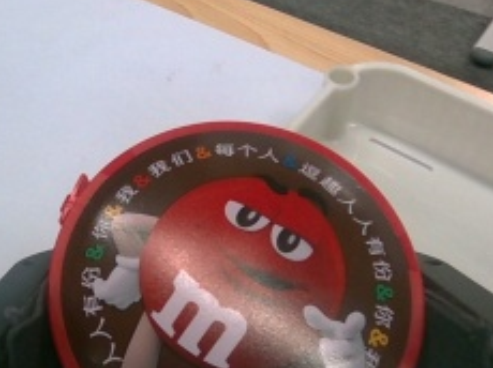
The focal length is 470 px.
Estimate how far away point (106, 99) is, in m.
0.282
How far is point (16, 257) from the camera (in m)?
0.234
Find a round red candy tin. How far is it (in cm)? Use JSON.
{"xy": [234, 281], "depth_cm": 8.0}
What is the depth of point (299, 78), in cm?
27.9
